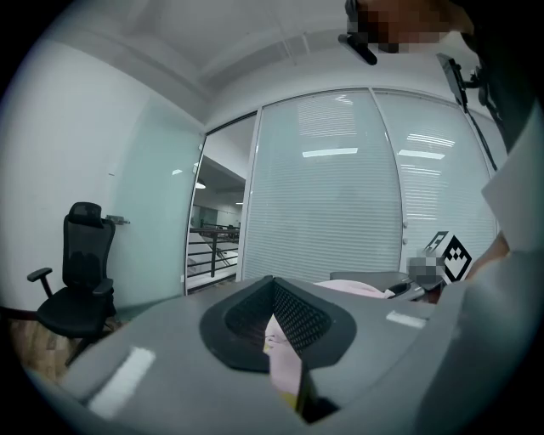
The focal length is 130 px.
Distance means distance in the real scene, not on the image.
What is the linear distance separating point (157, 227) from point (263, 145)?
144.5 cm

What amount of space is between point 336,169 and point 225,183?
8.057 feet

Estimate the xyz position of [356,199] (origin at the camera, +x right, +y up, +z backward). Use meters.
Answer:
(0.559, 0.106, -0.746)

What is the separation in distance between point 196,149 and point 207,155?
407 mm

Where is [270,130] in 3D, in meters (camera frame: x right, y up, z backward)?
(-0.006, 0.825, -1.108)

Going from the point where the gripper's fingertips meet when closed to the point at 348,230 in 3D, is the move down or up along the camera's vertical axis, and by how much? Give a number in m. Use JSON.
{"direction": "down", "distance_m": 0.045}

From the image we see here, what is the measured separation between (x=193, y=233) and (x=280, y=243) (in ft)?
5.589

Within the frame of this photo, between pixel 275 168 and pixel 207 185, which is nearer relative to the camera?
pixel 275 168

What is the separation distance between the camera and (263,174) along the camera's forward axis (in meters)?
1.063

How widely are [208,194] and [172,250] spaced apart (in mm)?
1362

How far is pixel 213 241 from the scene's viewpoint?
2249 mm

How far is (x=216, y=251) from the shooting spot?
2341mm

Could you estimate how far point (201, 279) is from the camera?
200.6 centimetres

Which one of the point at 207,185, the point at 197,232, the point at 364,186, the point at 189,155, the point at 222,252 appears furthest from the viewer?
the point at 222,252

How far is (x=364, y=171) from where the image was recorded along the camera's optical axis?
2.428 ft

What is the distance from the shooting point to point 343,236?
75.1 cm

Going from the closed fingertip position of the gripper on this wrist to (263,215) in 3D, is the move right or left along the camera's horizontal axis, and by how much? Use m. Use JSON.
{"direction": "left", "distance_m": 0.073}

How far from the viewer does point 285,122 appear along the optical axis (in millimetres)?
1053

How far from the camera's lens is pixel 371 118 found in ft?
2.399

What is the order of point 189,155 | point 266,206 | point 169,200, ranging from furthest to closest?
1. point 189,155
2. point 169,200
3. point 266,206

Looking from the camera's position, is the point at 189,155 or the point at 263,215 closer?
the point at 263,215

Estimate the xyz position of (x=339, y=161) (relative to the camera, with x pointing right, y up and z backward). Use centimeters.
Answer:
(49.1, 39.3, -81.9)

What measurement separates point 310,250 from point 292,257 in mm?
135

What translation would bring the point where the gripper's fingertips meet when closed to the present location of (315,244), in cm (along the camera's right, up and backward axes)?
(28.9, -14.0, -70.8)

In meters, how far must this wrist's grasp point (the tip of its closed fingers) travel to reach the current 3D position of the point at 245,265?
1.000

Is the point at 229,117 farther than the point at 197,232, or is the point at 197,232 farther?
the point at 197,232

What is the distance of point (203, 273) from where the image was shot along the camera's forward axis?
2084 mm
